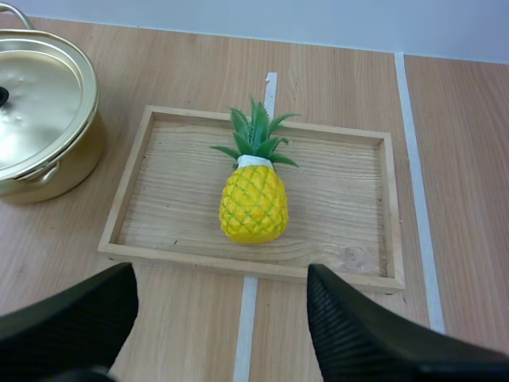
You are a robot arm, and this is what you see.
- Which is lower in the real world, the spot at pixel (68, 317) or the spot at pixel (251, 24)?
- The spot at pixel (251, 24)
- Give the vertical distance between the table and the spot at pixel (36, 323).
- 21.3 cm
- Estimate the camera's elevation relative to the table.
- 28.6 cm
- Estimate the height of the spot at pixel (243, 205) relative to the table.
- 6.4 cm
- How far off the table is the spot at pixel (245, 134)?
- 5.7 cm
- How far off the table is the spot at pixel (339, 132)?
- 2.2 cm
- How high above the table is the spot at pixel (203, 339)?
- 0.0 cm
